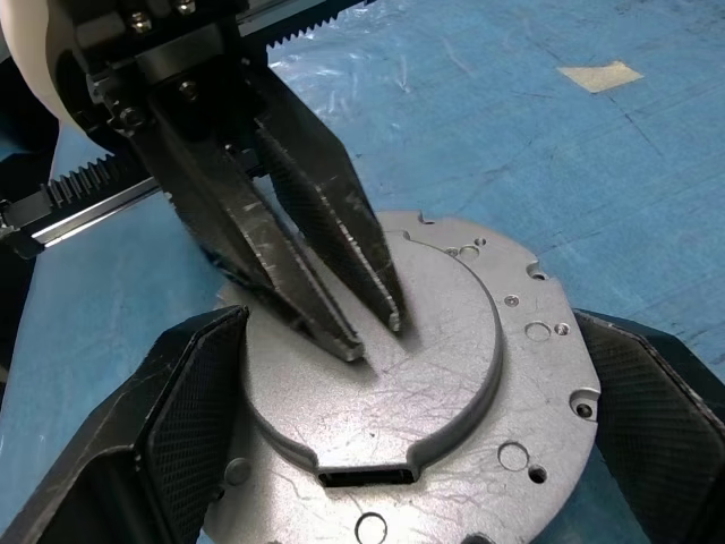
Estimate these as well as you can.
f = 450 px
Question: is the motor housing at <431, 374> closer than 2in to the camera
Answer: No

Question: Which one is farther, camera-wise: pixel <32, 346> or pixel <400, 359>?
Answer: Pixel <32, 346>

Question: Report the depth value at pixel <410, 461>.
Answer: 3in

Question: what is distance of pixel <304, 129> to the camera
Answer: 4in

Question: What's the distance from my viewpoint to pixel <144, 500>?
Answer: 2in

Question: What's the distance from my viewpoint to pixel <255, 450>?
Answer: 3in

